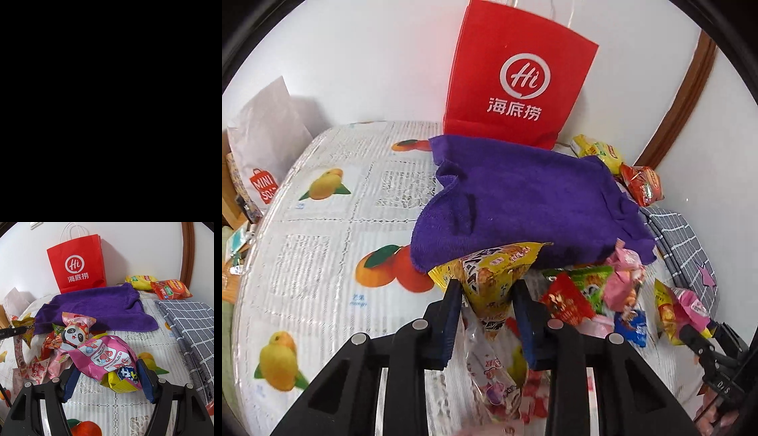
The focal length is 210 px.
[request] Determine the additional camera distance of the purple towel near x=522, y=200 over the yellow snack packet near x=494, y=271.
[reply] Roughly 17.6 centimeters farther from the camera.
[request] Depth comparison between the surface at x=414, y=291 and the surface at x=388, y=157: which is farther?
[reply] The surface at x=388, y=157, it's more distant.
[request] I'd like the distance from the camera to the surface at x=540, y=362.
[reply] Somewhere near 6.2 centimeters.
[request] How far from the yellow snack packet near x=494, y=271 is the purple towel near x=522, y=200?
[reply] Close to 19.3 centimeters.
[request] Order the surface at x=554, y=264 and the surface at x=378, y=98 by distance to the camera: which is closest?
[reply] the surface at x=554, y=264
